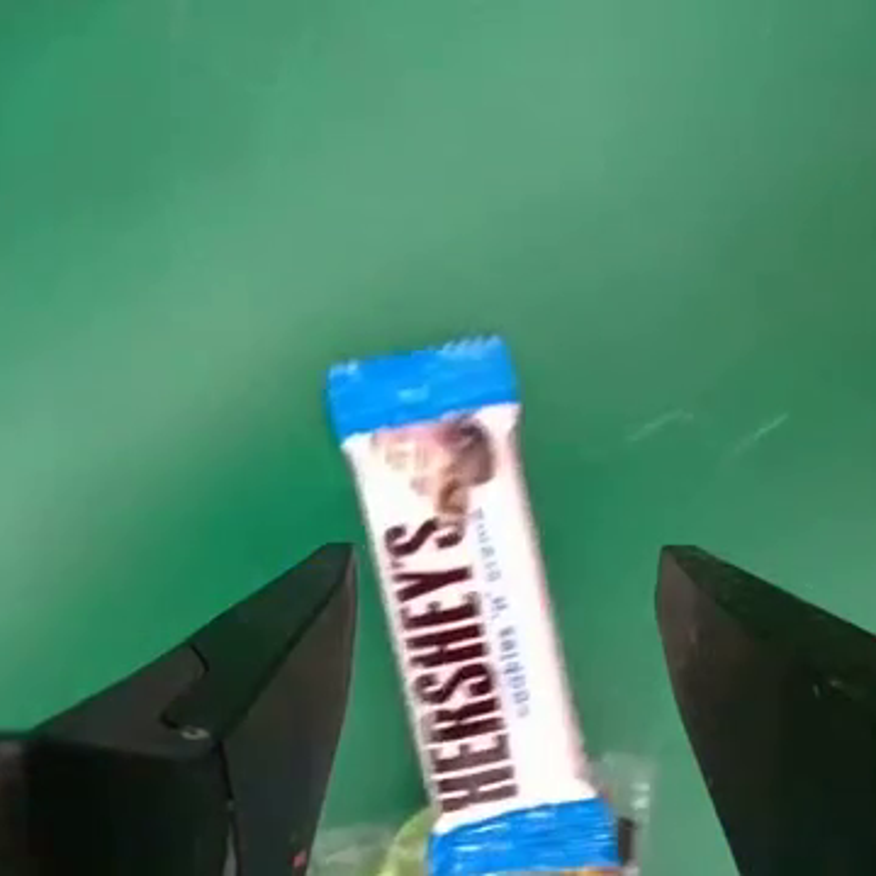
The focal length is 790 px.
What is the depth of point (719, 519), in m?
0.15
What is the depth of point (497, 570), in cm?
13.7
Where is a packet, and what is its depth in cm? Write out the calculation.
Position in the image: (422, 405)
Edge pixels: (392, 634), (545, 601)
Span in the image = √((545 - 392)² + (634 - 601)²) = 157 px
Real span ≈ 2.7 cm
Distance from the camera = focal length · real span / span in the image = 790 · 2.7 / 157 = 13.6 cm
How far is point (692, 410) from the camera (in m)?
0.15
